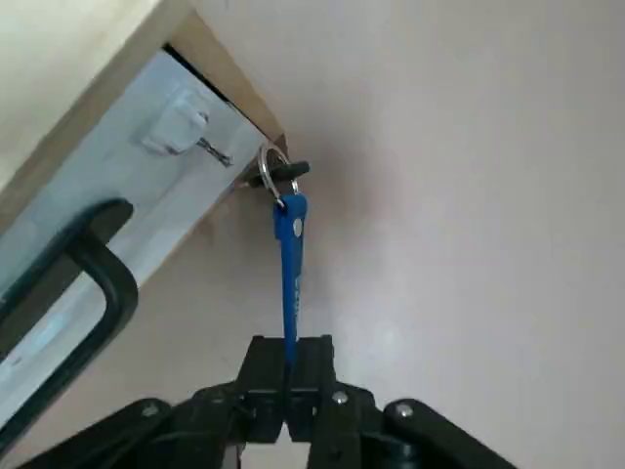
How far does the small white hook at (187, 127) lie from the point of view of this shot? 13.6 centimetres
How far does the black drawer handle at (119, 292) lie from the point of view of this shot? 14.2 centimetres
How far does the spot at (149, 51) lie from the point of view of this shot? 9.6 centimetres
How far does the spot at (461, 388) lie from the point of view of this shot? 30.7 centimetres
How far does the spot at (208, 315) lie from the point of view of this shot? 31.0 centimetres
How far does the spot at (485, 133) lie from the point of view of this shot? 28.5 centimetres
